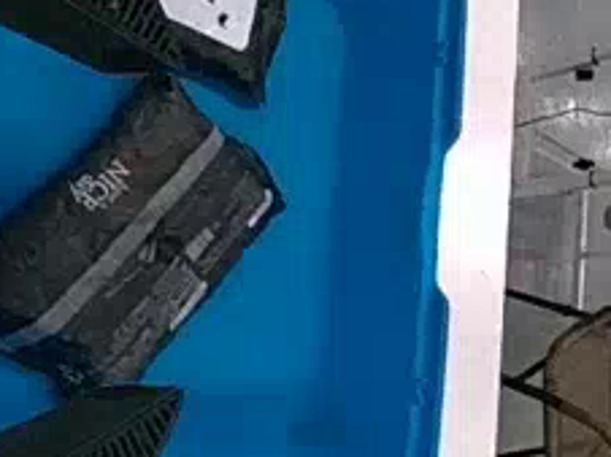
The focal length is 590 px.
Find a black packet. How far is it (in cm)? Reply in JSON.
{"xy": [112, 255], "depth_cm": 21.6}
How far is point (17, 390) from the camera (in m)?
0.222
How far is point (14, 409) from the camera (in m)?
0.221
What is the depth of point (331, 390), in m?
0.323
